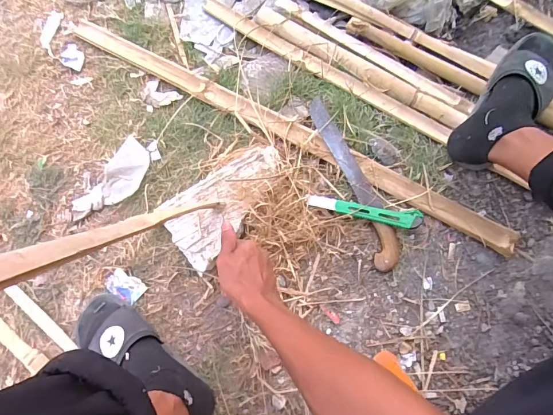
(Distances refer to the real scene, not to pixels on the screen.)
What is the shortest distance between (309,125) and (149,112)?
0.304 meters

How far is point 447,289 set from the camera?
629mm

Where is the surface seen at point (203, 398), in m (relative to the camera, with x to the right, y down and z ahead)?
(-0.103, 0.270, 0.532)

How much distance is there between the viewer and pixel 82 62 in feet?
2.429

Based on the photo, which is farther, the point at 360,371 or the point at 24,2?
the point at 24,2

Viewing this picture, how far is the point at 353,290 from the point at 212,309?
0.783 ft

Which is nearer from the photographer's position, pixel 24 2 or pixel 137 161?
pixel 137 161

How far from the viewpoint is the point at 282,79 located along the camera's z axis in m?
0.719

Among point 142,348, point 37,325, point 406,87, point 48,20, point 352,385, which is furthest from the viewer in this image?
point 48,20

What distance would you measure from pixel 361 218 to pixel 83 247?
50.9 cm

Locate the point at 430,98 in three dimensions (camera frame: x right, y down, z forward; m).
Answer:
(0.282, -0.200, 0.688)

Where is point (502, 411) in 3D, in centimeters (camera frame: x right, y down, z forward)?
(18.6, 16.8, 30.9)

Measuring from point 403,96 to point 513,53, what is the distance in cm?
19.3

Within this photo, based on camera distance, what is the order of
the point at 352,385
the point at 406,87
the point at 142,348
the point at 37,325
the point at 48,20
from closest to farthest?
the point at 352,385 → the point at 142,348 → the point at 37,325 → the point at 406,87 → the point at 48,20

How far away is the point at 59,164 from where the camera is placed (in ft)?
2.265

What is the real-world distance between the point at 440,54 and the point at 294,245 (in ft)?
1.509

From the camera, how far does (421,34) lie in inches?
27.87

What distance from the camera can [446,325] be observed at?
617 millimetres

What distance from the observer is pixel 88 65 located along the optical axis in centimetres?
73.8

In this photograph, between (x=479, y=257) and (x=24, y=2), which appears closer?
(x=479, y=257)

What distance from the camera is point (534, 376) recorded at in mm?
315

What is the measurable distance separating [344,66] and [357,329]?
0.475 m

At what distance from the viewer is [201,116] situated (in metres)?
0.704
